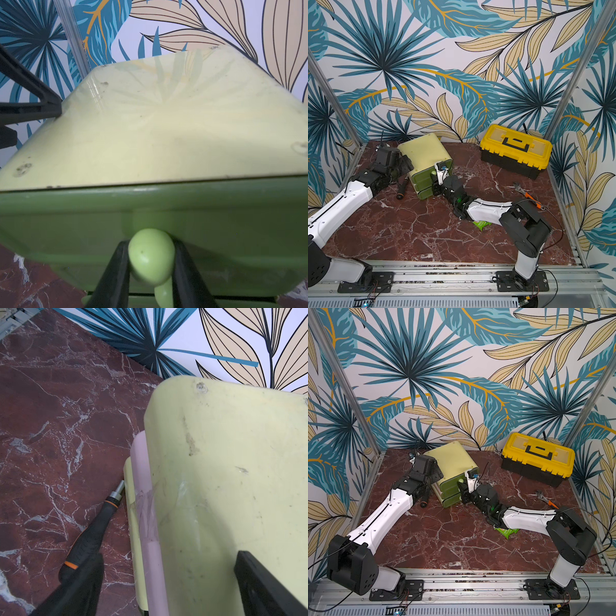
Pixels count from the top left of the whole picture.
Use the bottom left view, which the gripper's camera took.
Question: Tell me whether the black screwdriver at (93, 529) is left or right of the end effector. Use a full sentence.
Answer: To grasp the black screwdriver at (93, 529), the jaws have to slide left.

Question: How far ahead, along the approach direction, is the black screwdriver at (93, 529) from the gripper fingers? Use a full sentence.
Answer: The approach-axis offset between the TCP and the black screwdriver at (93, 529) is 12.4 centimetres.

